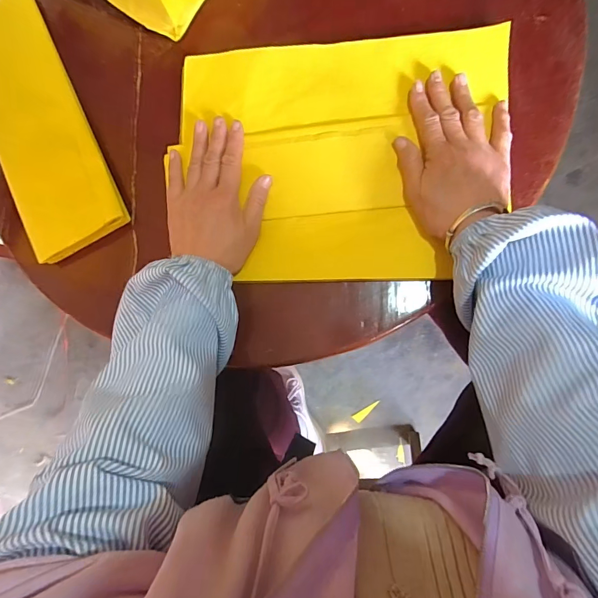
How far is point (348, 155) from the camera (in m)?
0.401
